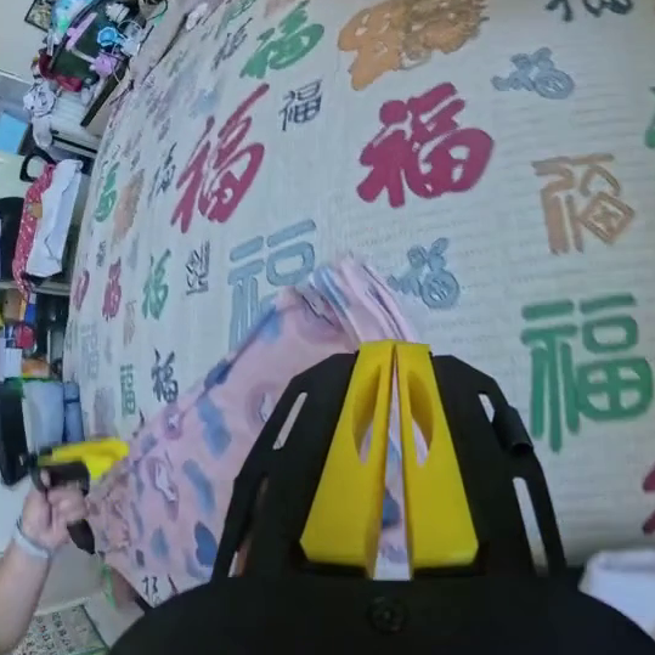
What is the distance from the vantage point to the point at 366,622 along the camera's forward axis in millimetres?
40

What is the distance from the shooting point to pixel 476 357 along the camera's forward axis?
0.202 metres

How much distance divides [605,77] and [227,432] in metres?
0.458

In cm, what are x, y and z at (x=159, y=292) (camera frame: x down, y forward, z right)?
(-5.0, 45.8, -23.4)

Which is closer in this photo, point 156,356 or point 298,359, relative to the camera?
point 298,359

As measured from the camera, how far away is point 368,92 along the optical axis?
11.06 inches

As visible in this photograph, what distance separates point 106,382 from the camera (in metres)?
0.630

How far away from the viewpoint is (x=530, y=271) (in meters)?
0.189

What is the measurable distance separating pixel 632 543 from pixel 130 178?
0.917 meters

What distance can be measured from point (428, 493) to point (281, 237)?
28.3 cm

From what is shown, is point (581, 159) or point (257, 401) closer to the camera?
point (581, 159)

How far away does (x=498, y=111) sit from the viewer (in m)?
0.209

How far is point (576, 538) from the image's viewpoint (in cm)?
15.0

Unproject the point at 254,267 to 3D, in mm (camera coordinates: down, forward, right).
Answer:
(-57, 332, -71)

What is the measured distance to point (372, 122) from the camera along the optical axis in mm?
273

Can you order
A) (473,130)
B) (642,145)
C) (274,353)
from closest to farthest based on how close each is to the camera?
(642,145), (473,130), (274,353)

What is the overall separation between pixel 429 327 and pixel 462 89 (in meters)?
0.198

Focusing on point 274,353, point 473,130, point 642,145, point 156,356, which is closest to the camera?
point 642,145

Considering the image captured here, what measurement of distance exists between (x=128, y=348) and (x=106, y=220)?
37.5cm

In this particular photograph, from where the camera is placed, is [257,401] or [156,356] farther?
[156,356]

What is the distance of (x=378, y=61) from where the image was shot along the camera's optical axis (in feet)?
0.923

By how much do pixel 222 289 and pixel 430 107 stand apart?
0.262 metres

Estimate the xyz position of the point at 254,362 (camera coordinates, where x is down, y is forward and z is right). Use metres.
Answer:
(0.032, 0.317, -0.068)
